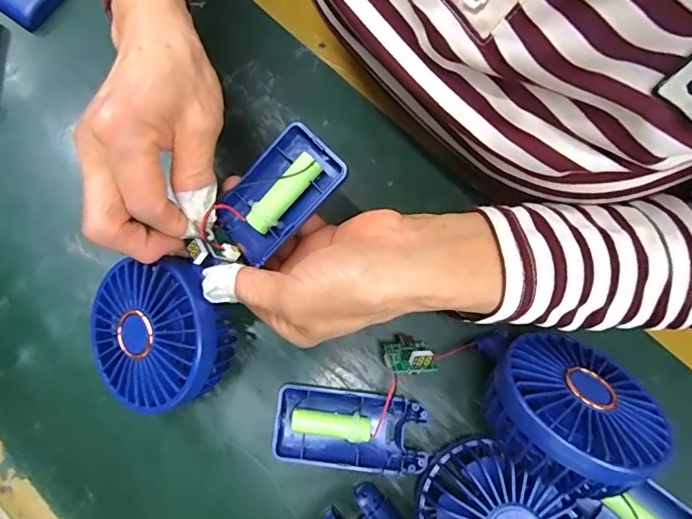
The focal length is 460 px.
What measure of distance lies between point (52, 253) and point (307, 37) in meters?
0.241

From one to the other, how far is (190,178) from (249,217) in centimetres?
3.7

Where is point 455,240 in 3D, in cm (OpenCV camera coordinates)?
(5.2, -0.9, 22.4)

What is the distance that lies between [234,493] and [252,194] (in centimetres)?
18.5

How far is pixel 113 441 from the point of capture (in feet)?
0.928

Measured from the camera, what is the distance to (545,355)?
10.66 inches

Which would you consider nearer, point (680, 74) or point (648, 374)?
point (680, 74)

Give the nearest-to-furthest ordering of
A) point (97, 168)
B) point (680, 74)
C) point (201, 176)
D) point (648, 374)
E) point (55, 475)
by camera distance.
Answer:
point (680, 74) < point (97, 168) < point (201, 176) < point (55, 475) < point (648, 374)

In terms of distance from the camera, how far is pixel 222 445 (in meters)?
0.288

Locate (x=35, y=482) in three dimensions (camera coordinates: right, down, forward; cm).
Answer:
(-19.4, 13.9, 27.5)

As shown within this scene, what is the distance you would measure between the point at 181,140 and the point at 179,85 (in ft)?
0.082

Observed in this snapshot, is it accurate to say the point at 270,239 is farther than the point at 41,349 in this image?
No

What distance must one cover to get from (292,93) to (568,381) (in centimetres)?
25.9

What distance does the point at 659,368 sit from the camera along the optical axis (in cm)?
31.5

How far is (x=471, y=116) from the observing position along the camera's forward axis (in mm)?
243

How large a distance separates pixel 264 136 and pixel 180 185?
0.117 metres

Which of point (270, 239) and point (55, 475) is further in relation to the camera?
point (55, 475)

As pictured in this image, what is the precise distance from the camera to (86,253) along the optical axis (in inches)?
12.05

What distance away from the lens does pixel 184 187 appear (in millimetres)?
227

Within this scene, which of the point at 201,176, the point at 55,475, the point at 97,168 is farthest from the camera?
the point at 55,475

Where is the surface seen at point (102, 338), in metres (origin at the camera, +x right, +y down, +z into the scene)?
(-0.144, 0.047, 0.265)

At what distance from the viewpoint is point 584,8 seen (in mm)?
182

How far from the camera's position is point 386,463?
285mm
